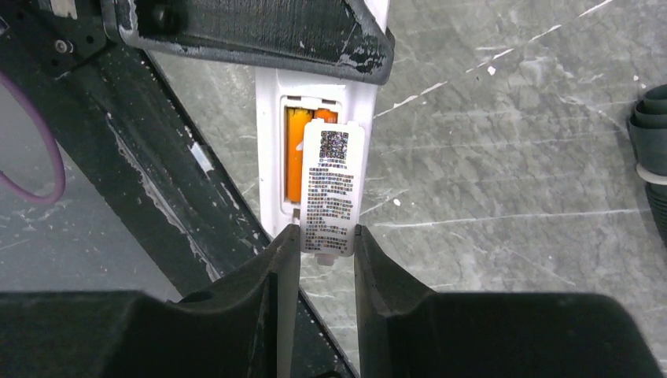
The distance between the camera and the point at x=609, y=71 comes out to 11.2 in.
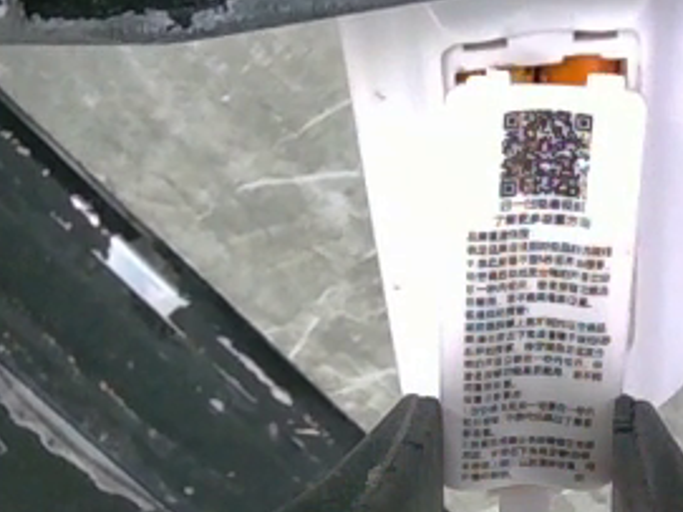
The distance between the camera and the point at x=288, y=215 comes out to 13.6 in.
